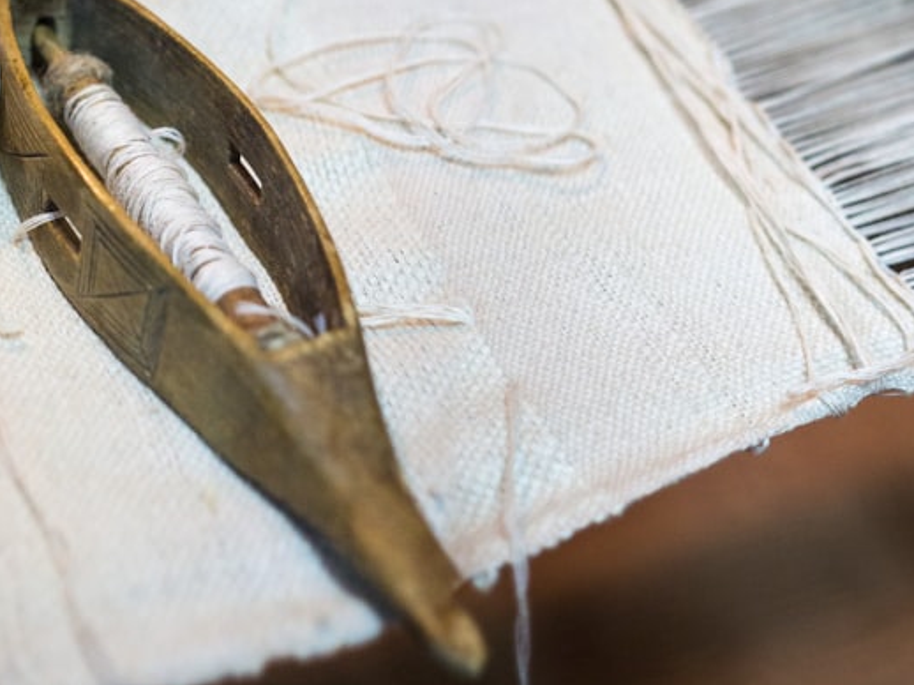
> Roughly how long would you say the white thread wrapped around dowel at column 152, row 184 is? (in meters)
0.103 m.
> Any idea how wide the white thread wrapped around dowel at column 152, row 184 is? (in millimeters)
21 mm.
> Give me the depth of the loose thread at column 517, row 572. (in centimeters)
74.2 cm.
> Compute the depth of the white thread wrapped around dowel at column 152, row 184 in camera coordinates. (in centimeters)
77.9 cm.
